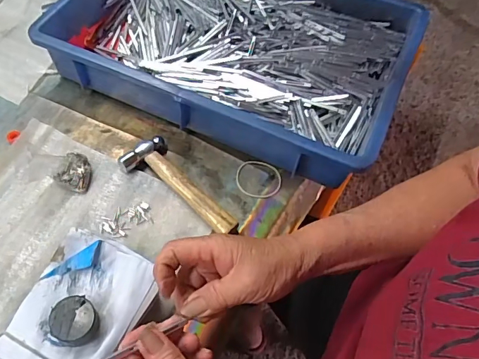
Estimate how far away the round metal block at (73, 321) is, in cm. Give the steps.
Endpoints: (47, 321), (99, 321)
True size ≈ 4.5 cm
Apparent size = 99 − 47 = 52 px
Focal length ≈ 420 px
Distance = focal length × true size ÷ apparent size = 420 × 4.5 ÷ 52 = 36.3 cm
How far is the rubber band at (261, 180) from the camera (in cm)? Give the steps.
Endpoints: (235, 180), (281, 180)
True size ≈ 5.6 cm
Apparent size = 281 − 235 = 46 px
Distance = focal length × true size ÷ apparent size = 420 × 5.6 ÷ 46 = 51.1 cm
